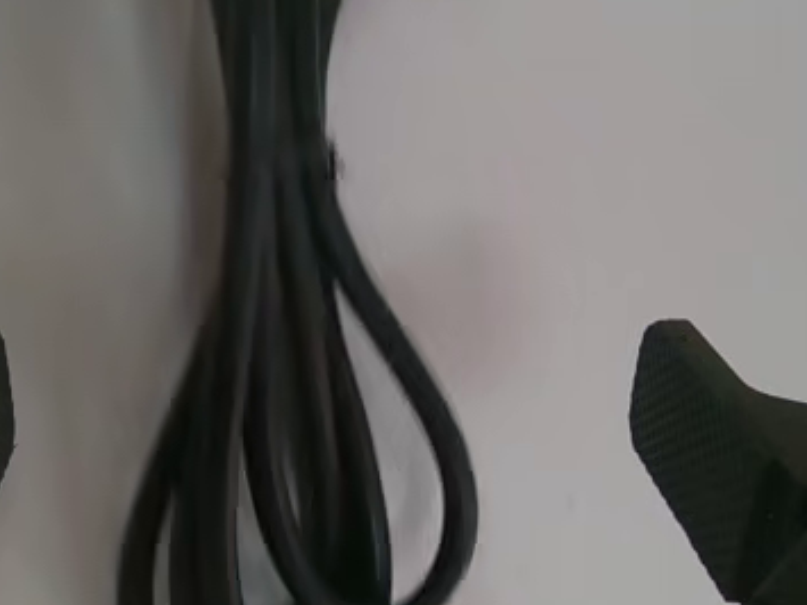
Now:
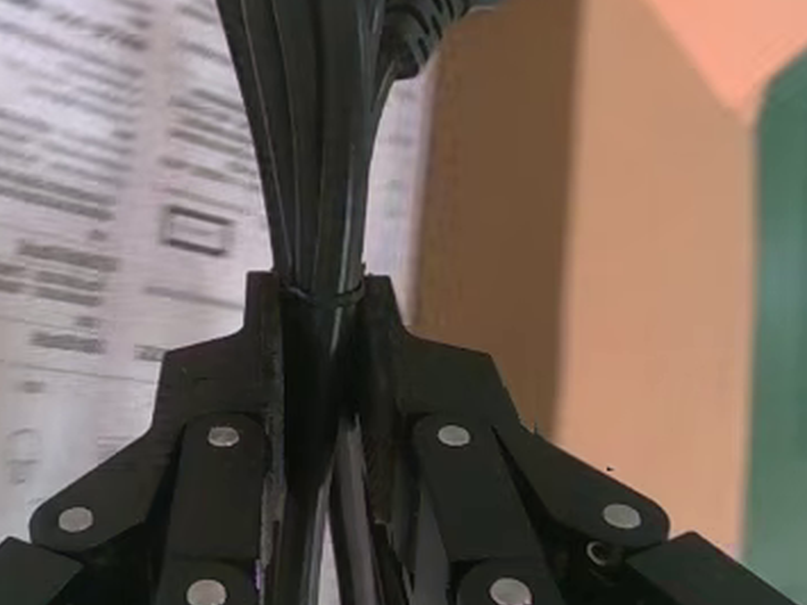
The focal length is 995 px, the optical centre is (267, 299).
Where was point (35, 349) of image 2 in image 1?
out of view
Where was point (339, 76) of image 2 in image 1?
moved
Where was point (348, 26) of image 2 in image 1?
moved
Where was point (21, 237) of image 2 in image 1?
out of view
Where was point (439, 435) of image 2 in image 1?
on the gripper
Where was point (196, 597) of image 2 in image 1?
on the gripper
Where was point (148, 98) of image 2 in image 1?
out of view
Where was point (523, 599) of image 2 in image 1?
on the gripper
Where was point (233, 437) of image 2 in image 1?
on the gripper
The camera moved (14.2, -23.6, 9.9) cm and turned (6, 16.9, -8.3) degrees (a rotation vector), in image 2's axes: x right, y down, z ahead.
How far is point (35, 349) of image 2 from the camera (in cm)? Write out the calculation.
Match in image 1: out of view, so can't triangulate
Depth by eye ≈ 20.4 cm
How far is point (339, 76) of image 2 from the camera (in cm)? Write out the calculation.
Match in image 1: it moved, so can't triangulate
Depth by eye ≈ 13.5 cm
